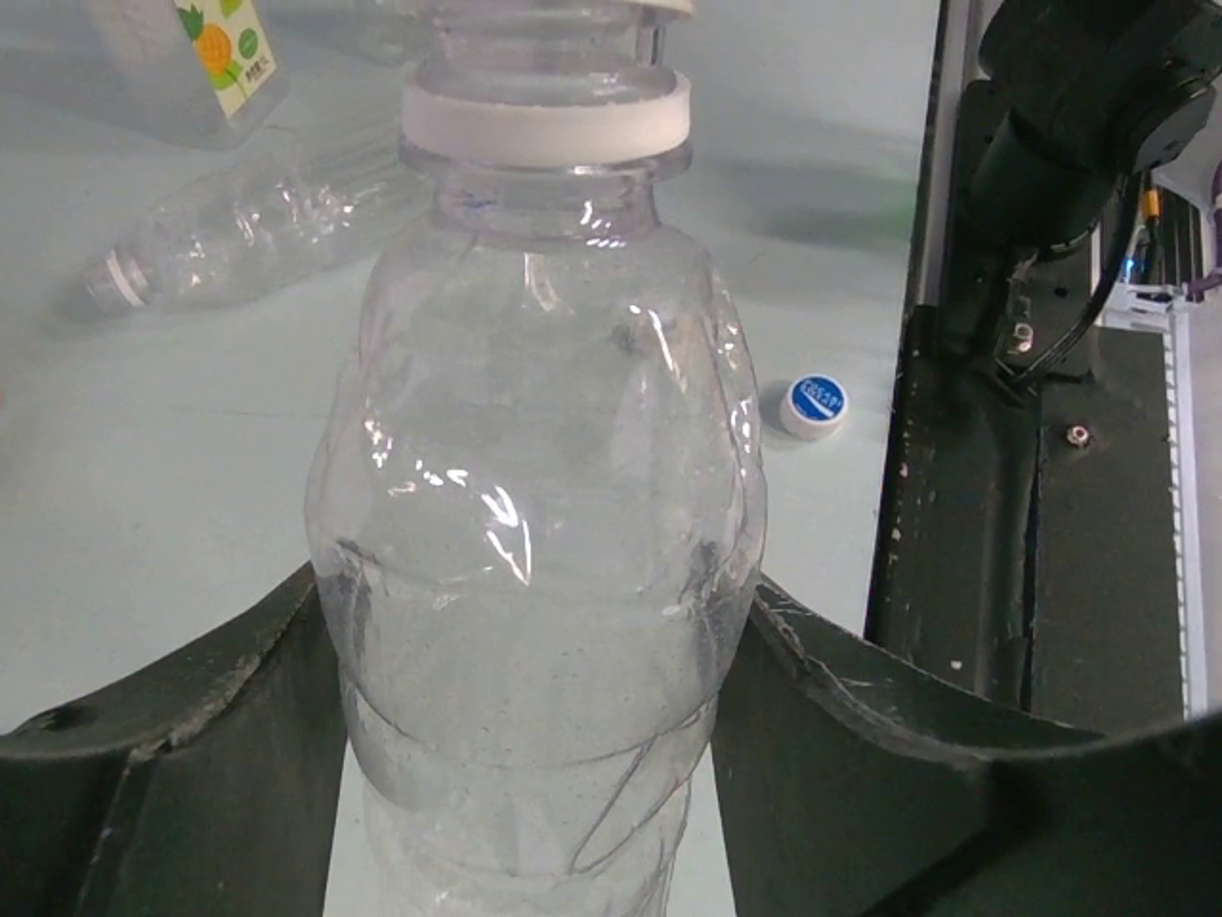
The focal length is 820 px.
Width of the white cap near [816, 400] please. 33 mm
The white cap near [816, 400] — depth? 390 mm
